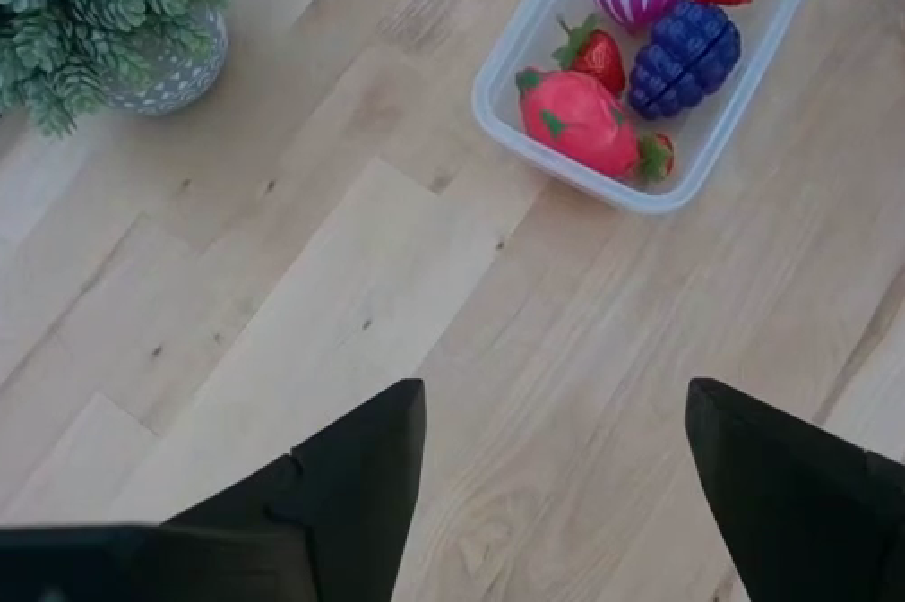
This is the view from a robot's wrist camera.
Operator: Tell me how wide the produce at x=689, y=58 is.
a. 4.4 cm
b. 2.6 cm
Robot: a. 4.4 cm
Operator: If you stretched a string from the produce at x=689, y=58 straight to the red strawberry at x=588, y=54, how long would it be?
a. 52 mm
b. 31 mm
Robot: a. 52 mm
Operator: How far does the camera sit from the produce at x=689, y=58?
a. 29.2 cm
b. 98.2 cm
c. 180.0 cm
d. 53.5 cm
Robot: a. 29.2 cm
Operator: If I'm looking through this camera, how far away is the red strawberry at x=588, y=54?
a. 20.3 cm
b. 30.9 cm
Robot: b. 30.9 cm
